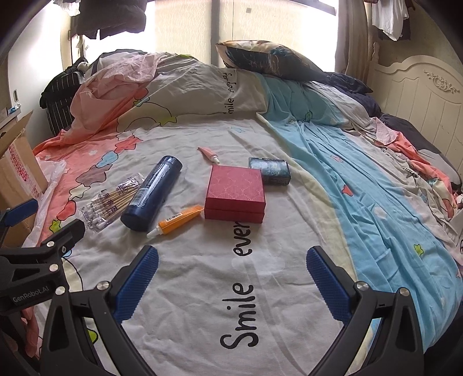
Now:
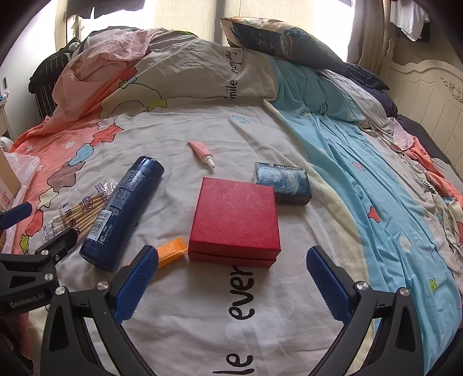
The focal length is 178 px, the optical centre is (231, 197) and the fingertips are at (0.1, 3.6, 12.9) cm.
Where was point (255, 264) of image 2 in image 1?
[251, 219]
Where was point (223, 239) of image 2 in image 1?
[227, 197]
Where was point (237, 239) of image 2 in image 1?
[237, 197]
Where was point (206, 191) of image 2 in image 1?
[215, 173]
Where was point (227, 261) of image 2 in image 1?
[231, 214]
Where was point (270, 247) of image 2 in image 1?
[259, 201]
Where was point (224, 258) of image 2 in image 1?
[228, 211]
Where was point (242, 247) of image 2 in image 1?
[240, 201]
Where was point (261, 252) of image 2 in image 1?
[253, 205]
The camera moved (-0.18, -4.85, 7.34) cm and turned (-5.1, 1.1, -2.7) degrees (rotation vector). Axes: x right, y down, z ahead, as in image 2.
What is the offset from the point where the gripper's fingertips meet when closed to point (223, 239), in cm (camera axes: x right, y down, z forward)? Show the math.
In image 1: (227, 197)
Lens distortion: small
Without the rotation = (227, 197) rotated by (5.1, -1.1, 2.7) degrees = (224, 181)
Parallax in y = 181 - 239 = -58 px
Pixels from centre = 181 - 197 = -16 px
Depth = (focal length * move down - pixels from centre * move ahead) / parallax = (178 * (-4.85) - (-16) * 7.34) / (-58) = (-863.3 - (-117.44)) / (-58) = -745.86 / (-58) = 12.9 cm
Right of the camera = (x - centre x) * depth / focal length = (223 - 231) * 12.9 / 178 = -0.6 cm
Down from the camera = (y - centre y) * depth / focal length = (239 - 197) * 12.9 / 178 = 3.0 cm
From the fingertips = (right, down, depth) - fingertips = (-0.6, 3.0, 12.9) - (0.1, 3.6, 12.9) = (-0.7, -0.6, 0.0) cm
Between the fingers? yes
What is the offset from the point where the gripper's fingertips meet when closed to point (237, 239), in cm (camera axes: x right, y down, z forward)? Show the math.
In image 1: (237, 197)
Lens distortion: small
Without the rotation = (237, 197) rotated by (5.1, -1.1, 2.7) degrees = (234, 181)
Parallax in y = 181 - 239 = -58 px
Pixels from centre = 181 - 197 = -16 px
Depth = (focal length * move down - pixels from centre * move ahead) / parallax = (178 * (-4.85) - (-16) * 7.34) / (-58) = (-863.3 - (-117.44)) / (-58) = -745.86 / (-58) = 12.9 cm
Right of the camera = (x - centre x) * depth / focal length = (237 - 231) * 12.9 / 178 = 0.4 cm
Down from the camera = (y - centre y) * depth / focal length = (239 - 197) * 12.9 / 178 = 3.0 cm
From the fingertips = (right, down, depth) - fingertips = (0.4, 3.0, 12.9) - (0.1, 3.6, 12.9) = (0.3, -0.6, 0.0) cm
Between the fingers? yes
